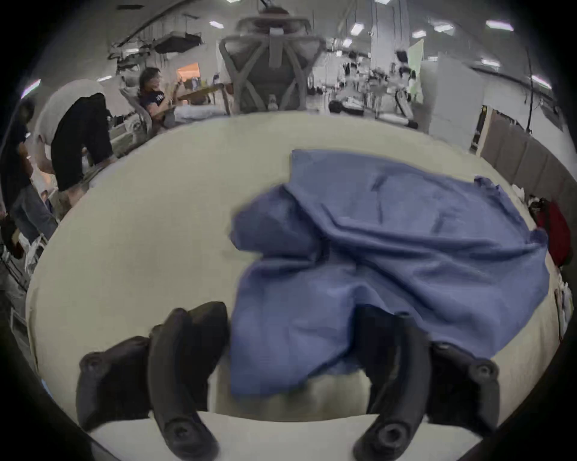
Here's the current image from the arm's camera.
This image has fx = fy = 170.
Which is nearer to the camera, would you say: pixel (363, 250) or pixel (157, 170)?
pixel (363, 250)
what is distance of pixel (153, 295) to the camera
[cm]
10.9 cm
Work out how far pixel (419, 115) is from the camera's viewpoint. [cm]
203.6 cm
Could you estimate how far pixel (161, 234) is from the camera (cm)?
15.8 cm
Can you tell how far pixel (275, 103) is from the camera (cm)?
76.1 cm
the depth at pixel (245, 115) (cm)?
67.5 cm
